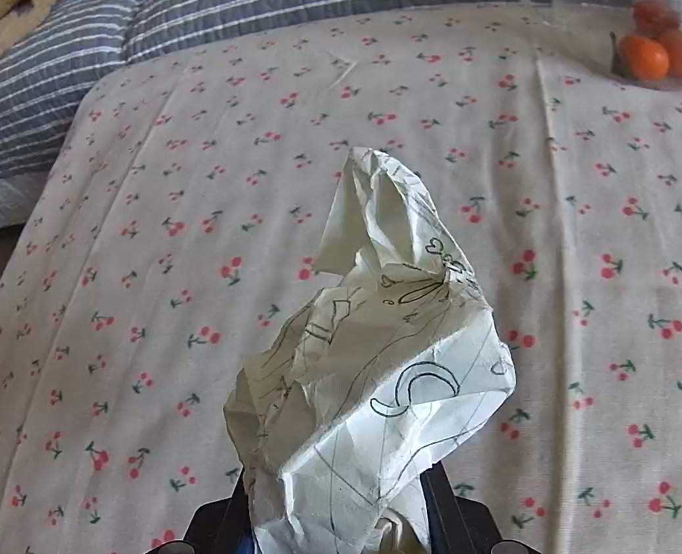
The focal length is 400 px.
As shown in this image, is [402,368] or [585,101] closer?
[402,368]

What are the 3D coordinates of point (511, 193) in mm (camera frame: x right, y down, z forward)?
(87, -44, 224)

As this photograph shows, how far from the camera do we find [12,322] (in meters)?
0.266

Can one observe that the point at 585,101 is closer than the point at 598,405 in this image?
No

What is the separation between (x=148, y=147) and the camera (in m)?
0.320

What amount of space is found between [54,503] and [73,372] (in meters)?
0.077

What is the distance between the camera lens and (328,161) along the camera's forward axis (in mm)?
265

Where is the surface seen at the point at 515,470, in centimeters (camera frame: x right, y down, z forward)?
(6.8, 7.4, 15.8)

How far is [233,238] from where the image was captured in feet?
0.826

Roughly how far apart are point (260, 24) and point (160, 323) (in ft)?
1.051

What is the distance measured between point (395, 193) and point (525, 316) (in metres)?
0.120

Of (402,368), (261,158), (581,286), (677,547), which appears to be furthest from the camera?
(261,158)

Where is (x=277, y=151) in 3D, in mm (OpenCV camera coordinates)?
(-40, -80, 282)

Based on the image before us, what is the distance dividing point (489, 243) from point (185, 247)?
0.167 m

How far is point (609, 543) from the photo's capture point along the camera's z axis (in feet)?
0.430

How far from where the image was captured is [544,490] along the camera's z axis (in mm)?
150

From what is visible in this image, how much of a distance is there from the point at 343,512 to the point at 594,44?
13.17 inches

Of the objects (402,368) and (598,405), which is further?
(598,405)

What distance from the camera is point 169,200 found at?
28.2 centimetres

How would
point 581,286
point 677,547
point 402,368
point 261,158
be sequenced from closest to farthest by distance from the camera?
point 402,368
point 677,547
point 581,286
point 261,158

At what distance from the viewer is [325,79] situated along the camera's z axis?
31.2 cm

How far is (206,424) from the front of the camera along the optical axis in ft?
0.648

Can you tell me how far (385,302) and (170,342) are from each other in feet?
0.550
